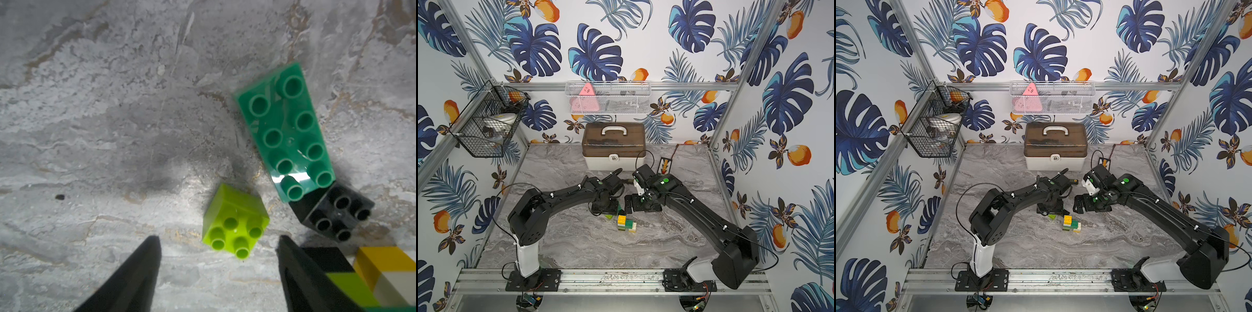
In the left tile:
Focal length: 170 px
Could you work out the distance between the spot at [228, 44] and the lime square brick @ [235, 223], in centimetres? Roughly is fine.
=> Looks like 9 centimetres.
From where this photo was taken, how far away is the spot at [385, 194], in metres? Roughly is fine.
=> Its depth is about 0.12 metres.
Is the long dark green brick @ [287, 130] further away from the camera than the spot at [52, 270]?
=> No.
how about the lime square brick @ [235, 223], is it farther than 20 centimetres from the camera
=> No.
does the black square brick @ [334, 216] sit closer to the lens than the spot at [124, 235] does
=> Yes.
